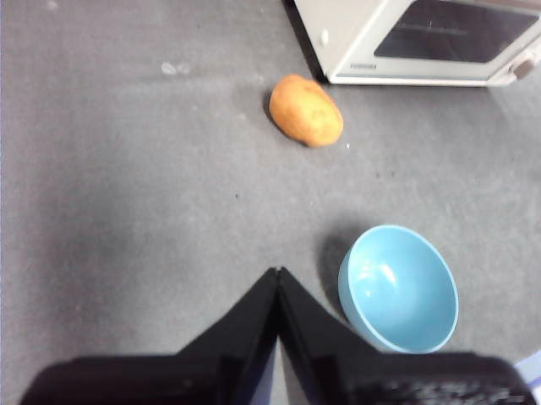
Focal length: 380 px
Q1. How should the TCP move, along its own three axes, to reach the potato? No need to be exact.
A1. 3 centimetres right, 2 centimetres up, 32 centimetres forward

Q2. how far left-right is the bowl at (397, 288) relative to the hand
No need to be exact.
A2. 13 centimetres right

Q3. Measured only along the gripper's pointing direction, how far away from the fingertips is the bowl? No need to be exact.
A3. 25 centimetres

